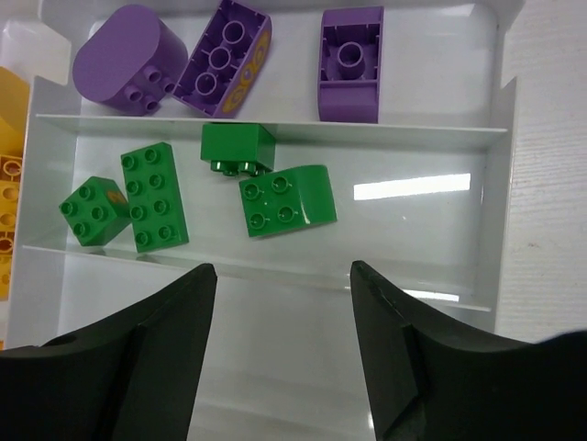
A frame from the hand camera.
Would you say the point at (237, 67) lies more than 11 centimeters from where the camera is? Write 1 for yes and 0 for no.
1
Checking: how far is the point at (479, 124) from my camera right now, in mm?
~191 millimeters
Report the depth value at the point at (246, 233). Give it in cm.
~21.8 centimeters
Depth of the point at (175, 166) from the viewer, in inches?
~9.0 inches
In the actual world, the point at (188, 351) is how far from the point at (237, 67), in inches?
~6.1 inches
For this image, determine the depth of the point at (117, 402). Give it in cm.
~6.9 centimeters
